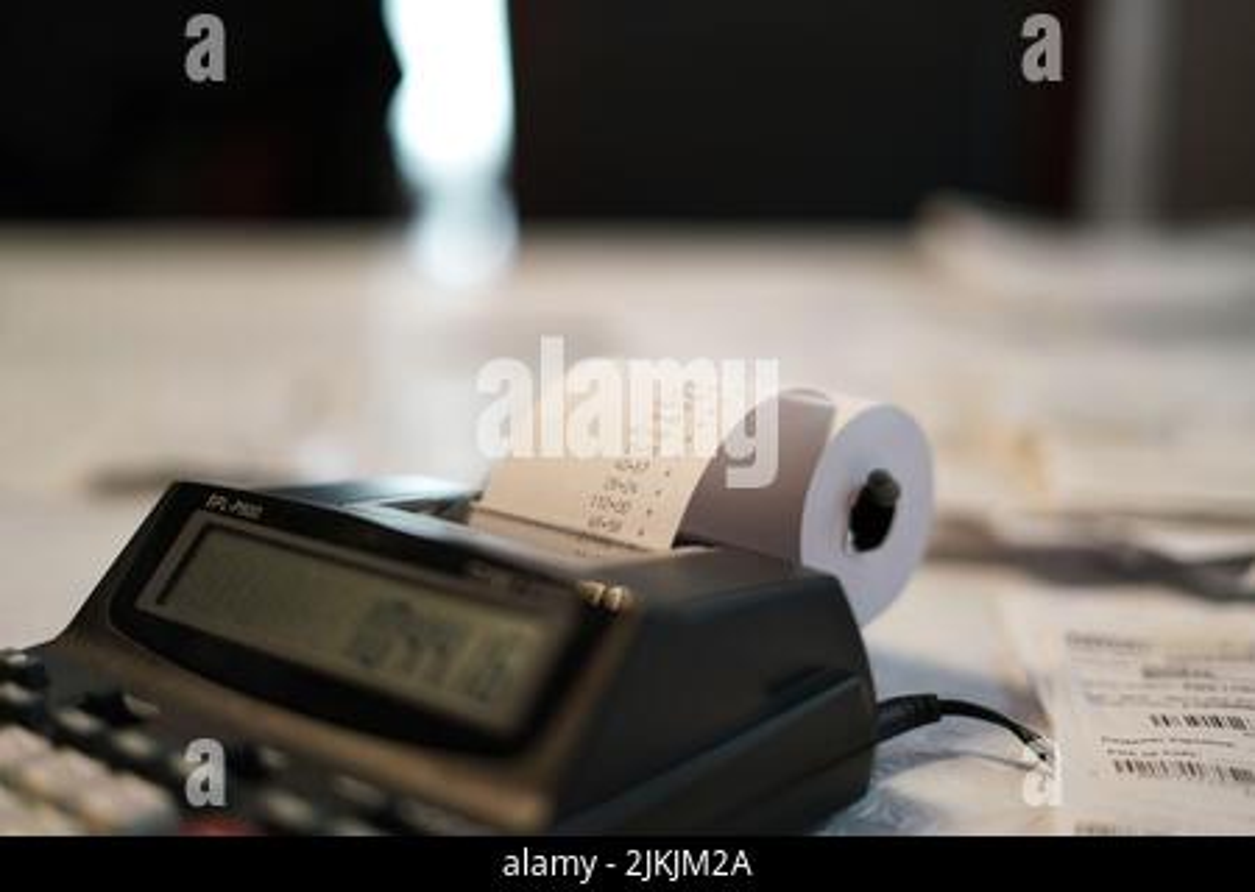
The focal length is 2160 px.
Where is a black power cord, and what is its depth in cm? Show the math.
Position in the image: (941, 709)
Edge pixels: (877, 706), (1050, 740)
Apparent size = √((1050 − 877)² + (740 − 706)²) = 176 px
Real size ≈ 4.1 cm
Distance = focal length × real size / apparent size = 2160 × 4.1 / 176 = 50.3 cm
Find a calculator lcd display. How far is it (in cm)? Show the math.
Position in the image: (363, 625)
Edge pixels: (174, 575), (542, 675)
Apparent size = √((542 − 174)² + (675 − 575)²) = 381 px
Real size ≈ 7.8 cm
Distance = focal length × real size / apparent size = 2160 × 7.8 / 381 = 44.2 cm
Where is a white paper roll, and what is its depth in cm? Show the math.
Position in the image: (754, 514)
Edge pixels: (486, 491), (927, 497)
Apparent size = √((927 − 486)² + (497 − 491)²) = 441 px
Real size ≈ 10.3 cm
Distance = focal length × real size / apparent size = 2160 × 10.3 / 441 = 50.4 cm
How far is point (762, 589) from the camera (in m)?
0.447
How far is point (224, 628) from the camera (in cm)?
46.2
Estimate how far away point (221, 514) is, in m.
0.489
